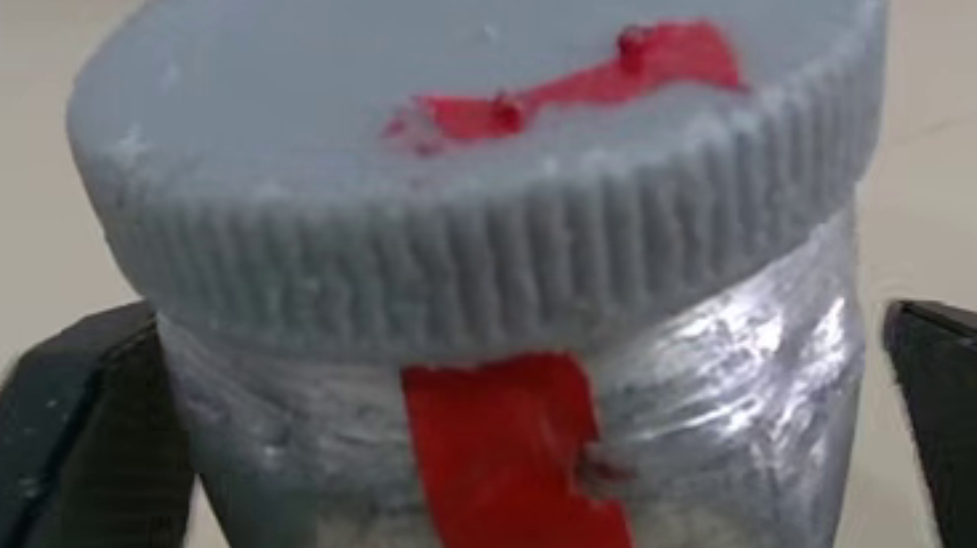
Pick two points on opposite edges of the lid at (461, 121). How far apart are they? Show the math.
Physical size ≈ 4.8 cm
Edges: (80, 172), (882, 66)
Size in pixels = √((882 − 80)² + (172 − 66)²) = 809 px
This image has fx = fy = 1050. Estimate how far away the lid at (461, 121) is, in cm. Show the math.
Depth = focal length × physical size ÷ size in pixels = 1050 × 4.8 ÷ 809 = 6.2 cm
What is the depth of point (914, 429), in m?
0.094
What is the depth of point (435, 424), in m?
0.059
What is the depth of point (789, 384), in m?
0.064
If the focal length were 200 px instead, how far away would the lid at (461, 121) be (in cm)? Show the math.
Depth = focal length × physical size ÷ size in pixels = 200 × 4.8 ÷ 809 = 1.2 cm
